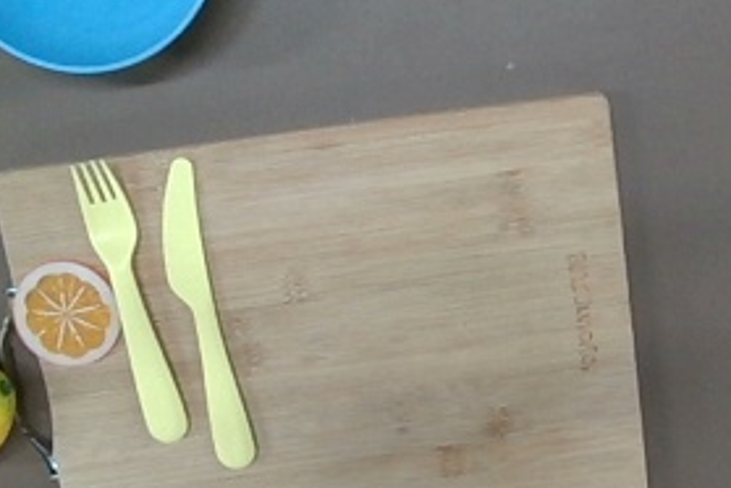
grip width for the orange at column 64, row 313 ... 0.06 m
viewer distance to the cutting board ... 0.55 m
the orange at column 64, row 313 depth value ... 0.55 m
